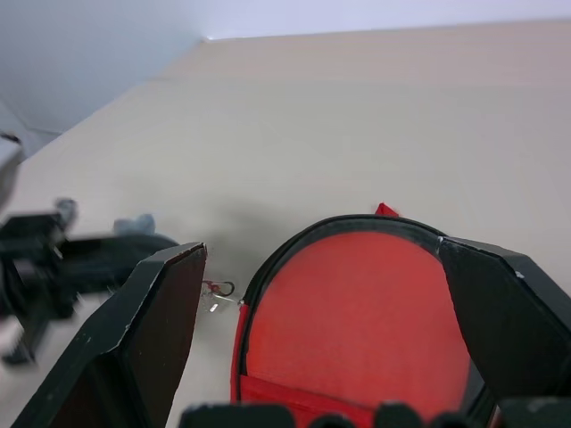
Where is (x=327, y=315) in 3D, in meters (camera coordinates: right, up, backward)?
(0.032, -0.070, -0.245)

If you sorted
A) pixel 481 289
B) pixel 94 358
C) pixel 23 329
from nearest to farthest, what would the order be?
1. pixel 94 358
2. pixel 481 289
3. pixel 23 329

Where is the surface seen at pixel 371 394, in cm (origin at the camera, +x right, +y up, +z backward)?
(5.3, -10.7, -20.7)

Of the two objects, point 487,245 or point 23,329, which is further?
point 23,329

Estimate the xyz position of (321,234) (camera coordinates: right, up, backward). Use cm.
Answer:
(3.2, -1.6, -28.7)

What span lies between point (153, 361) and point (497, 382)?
7.1 centimetres

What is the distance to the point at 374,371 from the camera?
8.49 inches

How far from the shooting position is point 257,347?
0.238 meters

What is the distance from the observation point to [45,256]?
179mm

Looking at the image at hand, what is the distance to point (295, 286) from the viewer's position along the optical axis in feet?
0.858

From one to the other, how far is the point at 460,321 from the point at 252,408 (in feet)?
0.210

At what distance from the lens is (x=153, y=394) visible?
0.066 metres

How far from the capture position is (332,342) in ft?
0.762

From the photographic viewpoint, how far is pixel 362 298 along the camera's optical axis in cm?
24.8

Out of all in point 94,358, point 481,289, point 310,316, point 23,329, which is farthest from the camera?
point 310,316

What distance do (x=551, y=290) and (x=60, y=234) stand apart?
21.8 centimetres

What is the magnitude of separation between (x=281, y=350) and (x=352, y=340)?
4.8cm

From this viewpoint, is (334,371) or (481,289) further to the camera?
(334,371)

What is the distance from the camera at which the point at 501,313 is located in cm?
7.3

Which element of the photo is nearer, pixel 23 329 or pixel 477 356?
pixel 477 356

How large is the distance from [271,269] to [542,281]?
217 mm

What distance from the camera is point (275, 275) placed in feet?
0.889

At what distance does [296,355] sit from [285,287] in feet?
0.164
